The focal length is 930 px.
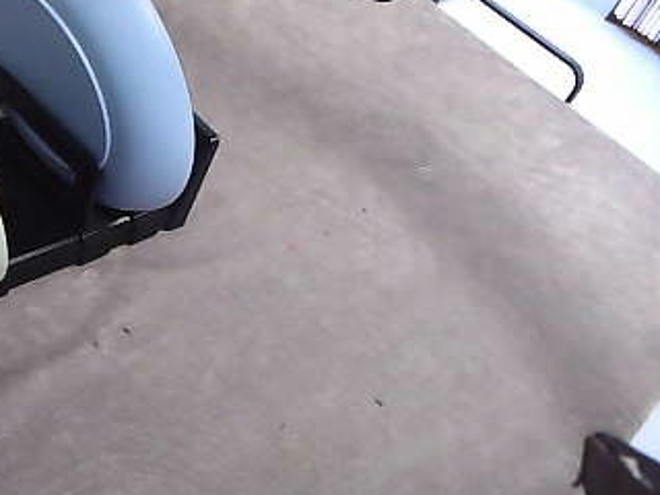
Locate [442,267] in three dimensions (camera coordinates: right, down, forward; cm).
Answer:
(8.6, 1.5, 73.2)

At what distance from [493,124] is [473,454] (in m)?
0.415

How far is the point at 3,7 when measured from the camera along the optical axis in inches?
19.83

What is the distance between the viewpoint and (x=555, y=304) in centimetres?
76.0

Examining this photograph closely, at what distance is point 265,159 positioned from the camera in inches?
29.01

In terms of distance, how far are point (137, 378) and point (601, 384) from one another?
35.6 cm

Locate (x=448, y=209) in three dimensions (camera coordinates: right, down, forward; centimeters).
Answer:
(9.8, -3.2, 79.3)

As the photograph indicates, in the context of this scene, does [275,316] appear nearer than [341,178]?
Yes

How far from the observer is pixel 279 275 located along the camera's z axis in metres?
0.648

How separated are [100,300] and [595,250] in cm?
46.2

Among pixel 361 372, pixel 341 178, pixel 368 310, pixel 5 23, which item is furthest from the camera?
pixel 341 178

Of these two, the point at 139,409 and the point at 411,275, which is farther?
the point at 411,275

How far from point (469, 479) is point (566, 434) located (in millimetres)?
102

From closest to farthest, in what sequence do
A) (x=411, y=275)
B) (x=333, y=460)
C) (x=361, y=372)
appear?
(x=333, y=460) < (x=361, y=372) < (x=411, y=275)

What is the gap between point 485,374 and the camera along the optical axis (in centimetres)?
66.4

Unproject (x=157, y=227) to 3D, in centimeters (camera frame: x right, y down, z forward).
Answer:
(-11.5, -1.3, 62.0)

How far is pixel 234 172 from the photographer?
2.327ft

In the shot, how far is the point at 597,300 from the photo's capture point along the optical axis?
0.786 meters

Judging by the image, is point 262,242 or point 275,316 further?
point 262,242

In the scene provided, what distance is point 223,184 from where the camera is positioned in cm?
69.4

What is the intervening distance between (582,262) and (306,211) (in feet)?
0.841

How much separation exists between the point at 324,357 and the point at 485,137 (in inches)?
14.84

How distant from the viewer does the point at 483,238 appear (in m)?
0.783
